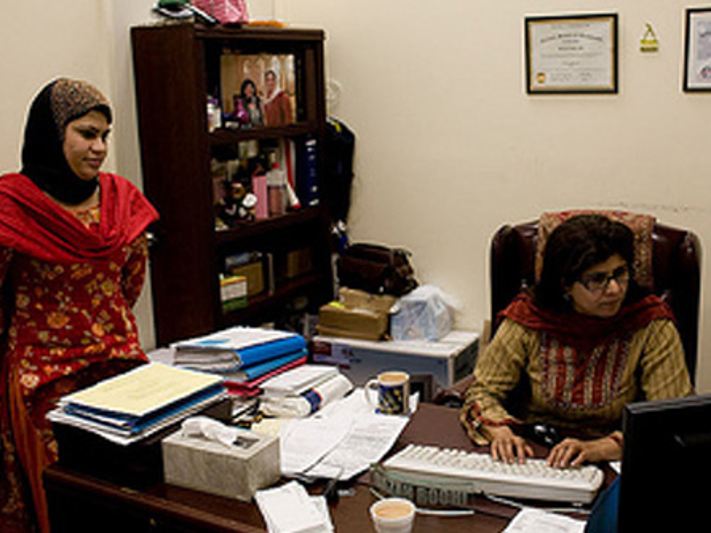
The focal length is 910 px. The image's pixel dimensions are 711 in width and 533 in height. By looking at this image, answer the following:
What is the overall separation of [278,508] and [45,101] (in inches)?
51.4

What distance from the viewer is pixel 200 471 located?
1.85 meters

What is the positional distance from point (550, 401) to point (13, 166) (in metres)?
1.87

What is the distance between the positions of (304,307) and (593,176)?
141cm

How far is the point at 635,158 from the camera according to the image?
3.36 meters

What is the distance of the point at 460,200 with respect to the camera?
381 centimetres

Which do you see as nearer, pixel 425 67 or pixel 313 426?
pixel 313 426

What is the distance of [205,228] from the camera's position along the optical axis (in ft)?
11.0

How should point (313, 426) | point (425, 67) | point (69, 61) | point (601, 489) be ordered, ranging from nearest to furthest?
point (601, 489) → point (313, 426) → point (69, 61) → point (425, 67)

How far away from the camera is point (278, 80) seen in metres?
3.66

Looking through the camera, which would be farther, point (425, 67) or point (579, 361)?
point (425, 67)

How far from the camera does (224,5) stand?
11.0 feet

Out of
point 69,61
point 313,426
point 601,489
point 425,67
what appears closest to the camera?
point 601,489

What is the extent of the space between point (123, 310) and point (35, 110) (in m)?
0.59

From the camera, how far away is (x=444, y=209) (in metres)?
3.86

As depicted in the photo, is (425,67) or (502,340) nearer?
(502,340)

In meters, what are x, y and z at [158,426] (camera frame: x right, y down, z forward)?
(-0.41, 0.34, 1.94)

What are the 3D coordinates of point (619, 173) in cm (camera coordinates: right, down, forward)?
(101, -36, 341)

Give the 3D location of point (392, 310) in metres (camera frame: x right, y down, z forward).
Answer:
(0.15, 0.18, 3.74)

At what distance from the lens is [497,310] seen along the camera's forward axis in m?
2.69

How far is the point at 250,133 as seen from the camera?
3.49 m

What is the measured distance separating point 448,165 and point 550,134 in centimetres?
48

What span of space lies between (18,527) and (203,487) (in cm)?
102
